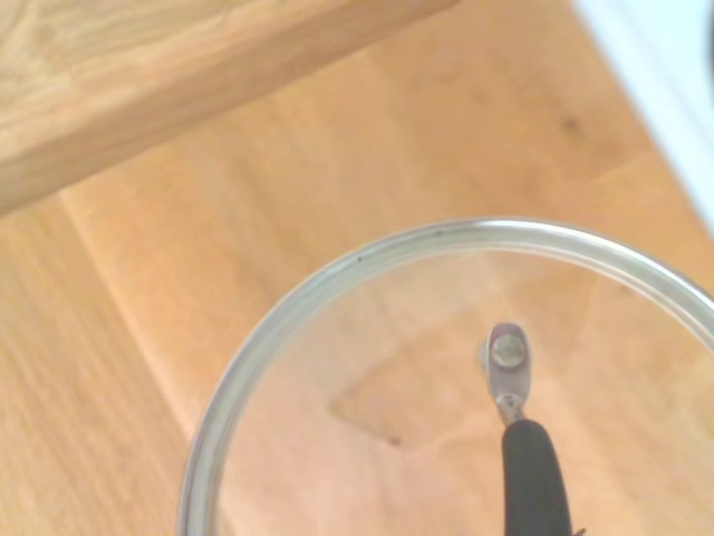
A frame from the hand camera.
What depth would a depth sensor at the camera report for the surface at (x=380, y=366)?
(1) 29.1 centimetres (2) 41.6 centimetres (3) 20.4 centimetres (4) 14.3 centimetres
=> (1) 29.1 centimetres
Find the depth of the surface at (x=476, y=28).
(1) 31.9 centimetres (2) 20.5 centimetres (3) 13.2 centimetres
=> (1) 31.9 centimetres
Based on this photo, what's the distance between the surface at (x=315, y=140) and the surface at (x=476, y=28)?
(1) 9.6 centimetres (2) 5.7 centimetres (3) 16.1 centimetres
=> (1) 9.6 centimetres
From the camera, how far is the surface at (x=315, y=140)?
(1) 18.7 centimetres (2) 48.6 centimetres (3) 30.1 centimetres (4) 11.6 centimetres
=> (3) 30.1 centimetres
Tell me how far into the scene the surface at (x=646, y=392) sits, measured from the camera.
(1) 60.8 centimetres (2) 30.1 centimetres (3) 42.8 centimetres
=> (2) 30.1 centimetres
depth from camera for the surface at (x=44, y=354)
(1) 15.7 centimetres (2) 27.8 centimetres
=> (2) 27.8 centimetres
